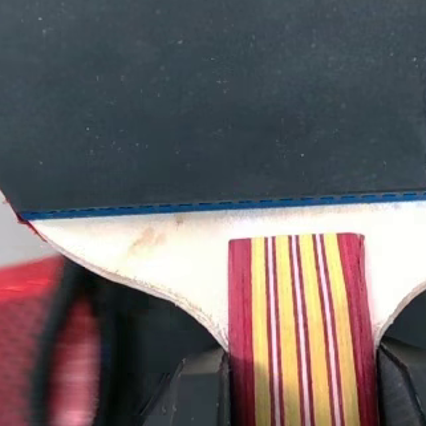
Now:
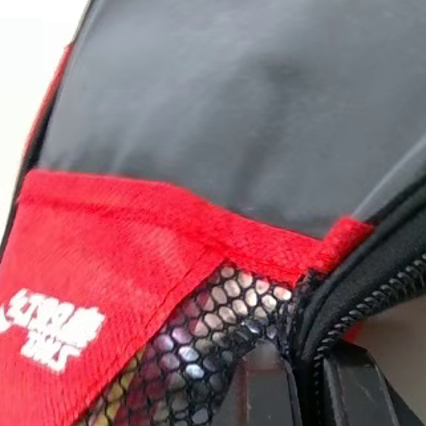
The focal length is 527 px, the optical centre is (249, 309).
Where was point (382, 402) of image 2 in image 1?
on the gripper
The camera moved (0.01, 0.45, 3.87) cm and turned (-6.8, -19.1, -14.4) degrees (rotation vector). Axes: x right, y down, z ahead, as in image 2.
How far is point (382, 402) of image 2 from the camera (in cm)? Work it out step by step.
Match in image 1: it moves with the camera, so can't triangulate
Depth ≈ 7.1 cm
